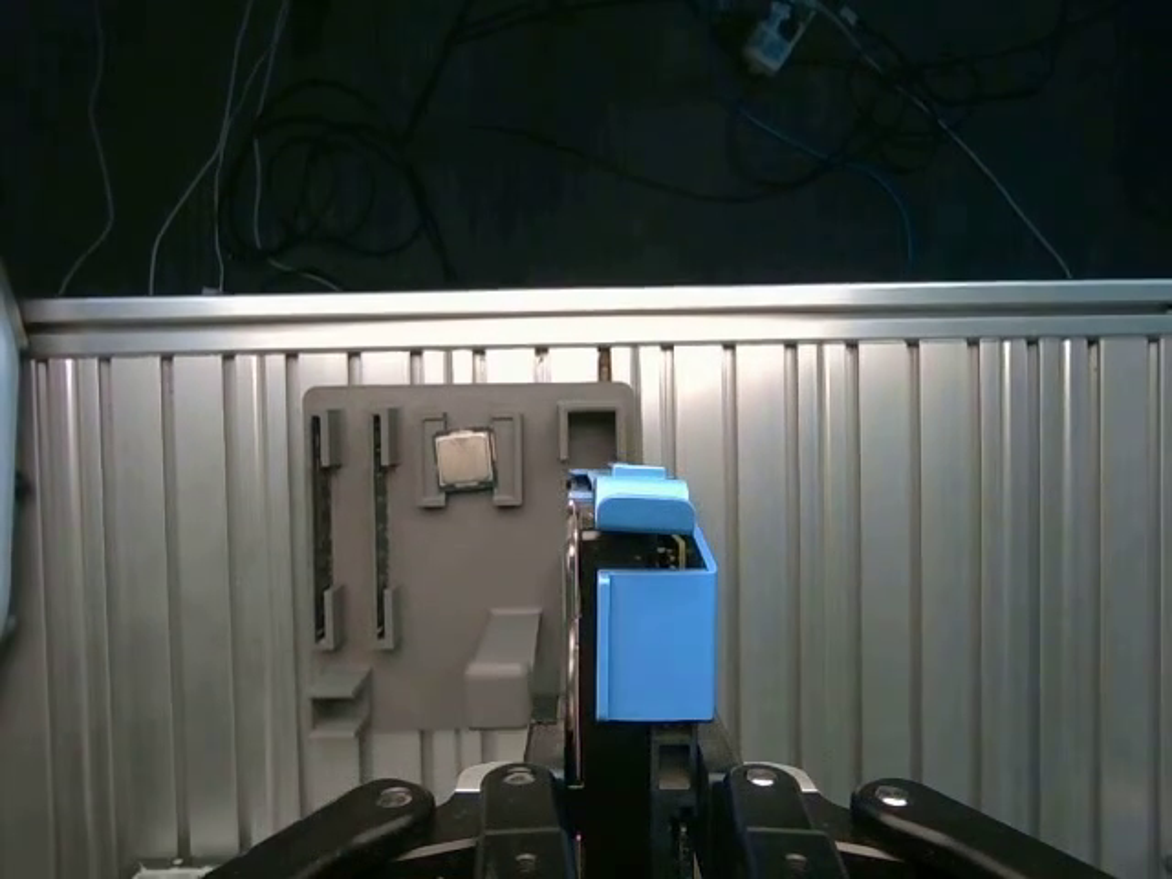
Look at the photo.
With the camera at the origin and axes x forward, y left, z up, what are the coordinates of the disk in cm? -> (11.6, -1.0, -2.8)
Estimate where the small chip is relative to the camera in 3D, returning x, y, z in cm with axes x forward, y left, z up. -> (44.1, 7.4, -0.7)
